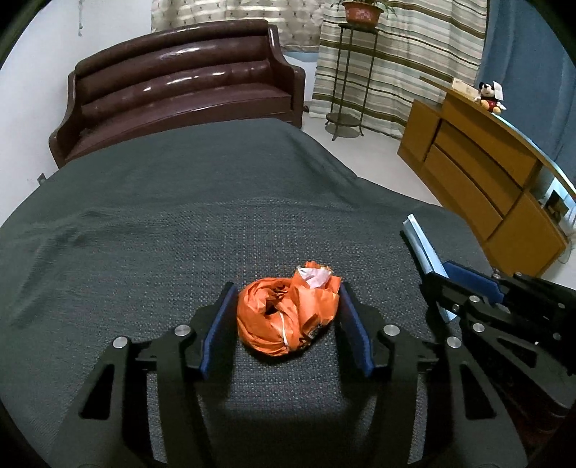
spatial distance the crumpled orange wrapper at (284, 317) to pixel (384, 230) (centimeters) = 12
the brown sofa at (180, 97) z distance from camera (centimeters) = 128
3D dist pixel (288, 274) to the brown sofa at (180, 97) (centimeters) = 173
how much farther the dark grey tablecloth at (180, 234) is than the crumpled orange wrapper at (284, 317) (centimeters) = 6
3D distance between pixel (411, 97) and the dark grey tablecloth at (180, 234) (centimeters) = 196
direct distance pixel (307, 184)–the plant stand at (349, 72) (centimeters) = 181
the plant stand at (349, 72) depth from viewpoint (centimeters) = 144
